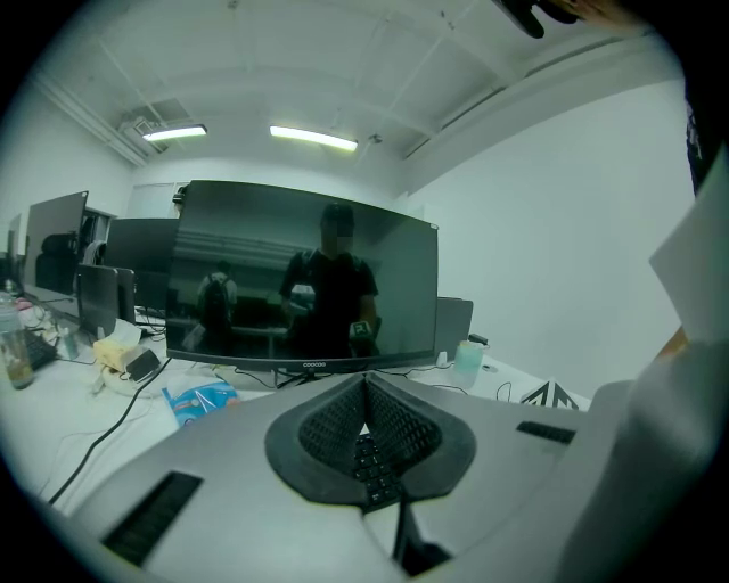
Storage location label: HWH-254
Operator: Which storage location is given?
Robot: HWH-254
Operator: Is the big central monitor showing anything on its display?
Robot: No, its screen is dark and only shows reflections.
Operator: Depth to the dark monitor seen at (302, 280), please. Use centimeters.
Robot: 33 cm
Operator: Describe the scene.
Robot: This is a wide-angle view of an office-like room with white walls and ceiling lights. Several monitors stand on white desks cluttered with cables, a bottle and other small items. A person is reflected in the large monitor in the middle.
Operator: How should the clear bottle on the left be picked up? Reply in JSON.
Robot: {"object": "clear bottle", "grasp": "around the sides of the body", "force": "gentle", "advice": "keep it upright and lift straight up"}
